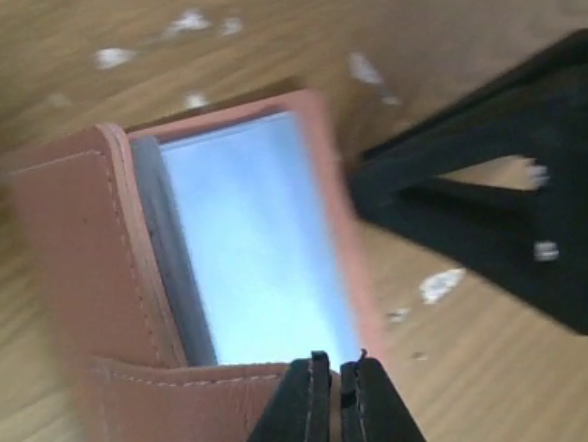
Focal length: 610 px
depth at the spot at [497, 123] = 14.0 centimeters
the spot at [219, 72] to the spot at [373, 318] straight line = 9.4 centimeters
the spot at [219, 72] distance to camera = 18.2 centimeters
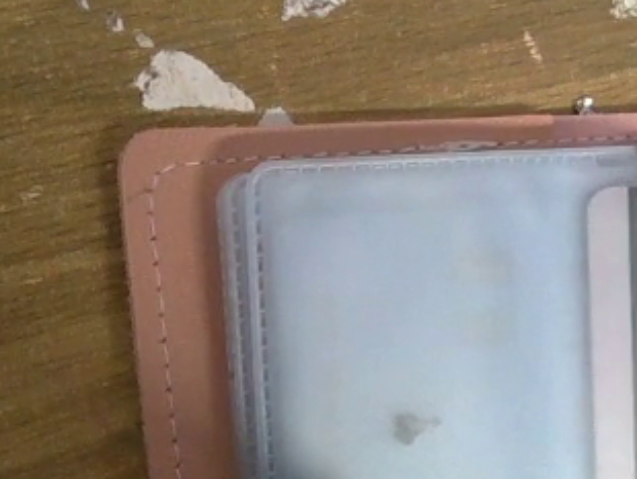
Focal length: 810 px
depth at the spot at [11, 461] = 9.0 centimeters
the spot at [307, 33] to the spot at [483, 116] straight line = 2.7 centimeters
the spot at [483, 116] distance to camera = 11.1 centimeters
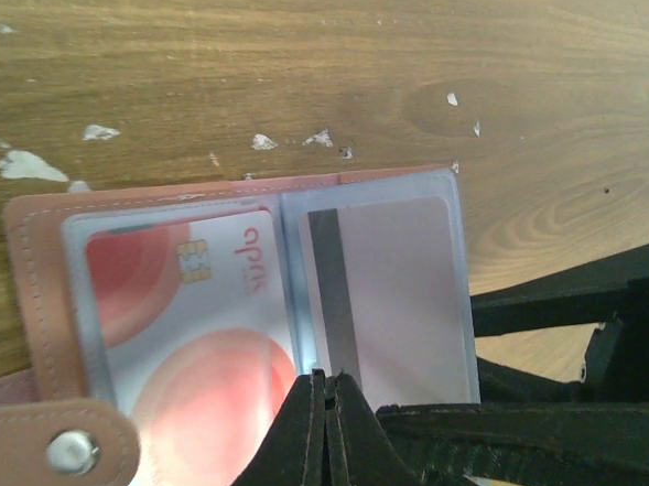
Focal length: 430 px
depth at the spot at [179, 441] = 11.7 centimeters
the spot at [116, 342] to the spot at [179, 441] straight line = 3.4 centimeters
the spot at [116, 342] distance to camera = 10.7 centimeters
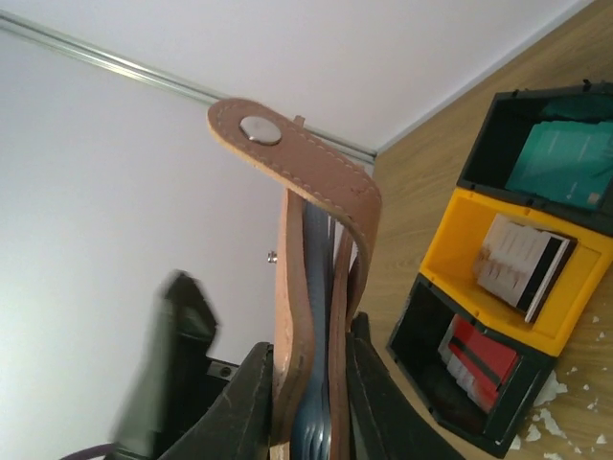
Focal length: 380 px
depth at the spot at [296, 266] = 8.3 centimeters
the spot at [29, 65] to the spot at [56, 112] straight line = 10.4 centimeters
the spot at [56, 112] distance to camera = 74.1 centimeters
